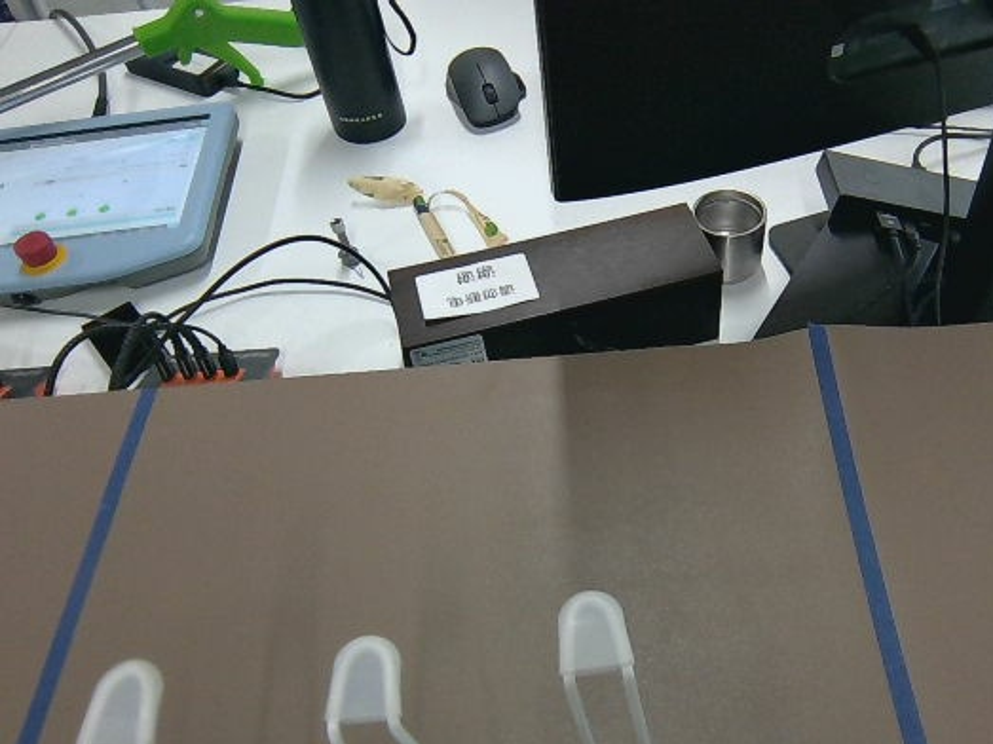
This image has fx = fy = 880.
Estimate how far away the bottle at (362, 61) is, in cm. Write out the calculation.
Physical span: about 6.7 cm
Edge pixels: (318, 76), (388, 53)
Apparent span = sqrt((388 - 318)^2 + (76 - 53)^2) = 74 px
Depth = focal length * physical span / apparent span = 880 * 6.7 / 74 = 79.7 cm
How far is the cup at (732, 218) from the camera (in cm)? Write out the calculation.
Physical span: about 6.9 cm
Edge pixels: (719, 190), (756, 271)
Apparent span = sqrt((756 - 719)^2 + (271 - 190)^2) = 89 px
Depth = focal length * physical span / apparent span = 880 * 6.9 / 89 = 68.2 cm
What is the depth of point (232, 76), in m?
0.902
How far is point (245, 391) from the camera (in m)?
0.520
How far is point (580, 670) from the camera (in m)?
0.245
